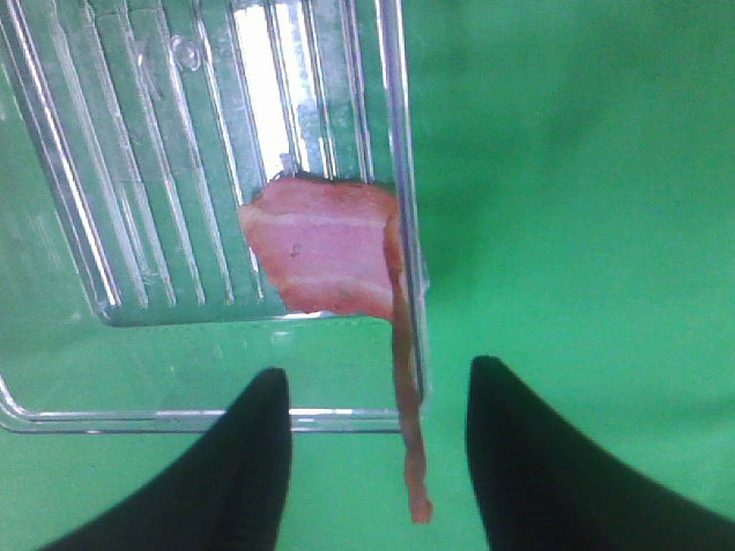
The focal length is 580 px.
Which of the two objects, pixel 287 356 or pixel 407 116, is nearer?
pixel 407 116

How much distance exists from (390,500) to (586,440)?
17.9 cm

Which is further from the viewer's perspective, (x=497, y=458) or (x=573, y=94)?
(x=573, y=94)

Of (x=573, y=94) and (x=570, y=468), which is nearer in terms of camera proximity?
(x=570, y=468)

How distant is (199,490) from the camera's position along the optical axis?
7.7 centimetres

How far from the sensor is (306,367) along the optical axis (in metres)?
0.212

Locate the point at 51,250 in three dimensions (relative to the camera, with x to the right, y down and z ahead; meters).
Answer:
(-0.112, -0.009, 0.206)

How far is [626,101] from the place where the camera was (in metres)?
0.164

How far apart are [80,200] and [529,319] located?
0.158 m

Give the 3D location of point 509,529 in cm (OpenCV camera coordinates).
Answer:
(2.3, 4.2, 9.8)

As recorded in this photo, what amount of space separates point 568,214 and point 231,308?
0.119 m

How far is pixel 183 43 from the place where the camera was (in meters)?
0.167

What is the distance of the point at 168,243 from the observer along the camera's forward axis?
198mm

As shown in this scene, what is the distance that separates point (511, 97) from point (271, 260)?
0.297 feet

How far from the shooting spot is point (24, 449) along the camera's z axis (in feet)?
0.859

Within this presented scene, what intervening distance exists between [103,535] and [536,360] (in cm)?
16.7

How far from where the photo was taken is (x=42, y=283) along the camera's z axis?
21.5cm

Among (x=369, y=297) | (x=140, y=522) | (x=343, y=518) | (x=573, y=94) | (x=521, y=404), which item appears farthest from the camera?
(x=343, y=518)

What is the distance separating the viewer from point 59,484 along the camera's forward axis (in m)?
0.270

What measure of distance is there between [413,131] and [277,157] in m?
0.043

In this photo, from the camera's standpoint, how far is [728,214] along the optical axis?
175 mm

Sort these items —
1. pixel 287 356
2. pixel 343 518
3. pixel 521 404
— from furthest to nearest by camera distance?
pixel 343 518 > pixel 287 356 > pixel 521 404

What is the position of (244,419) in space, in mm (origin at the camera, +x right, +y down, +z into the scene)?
(-20, 23, 95)
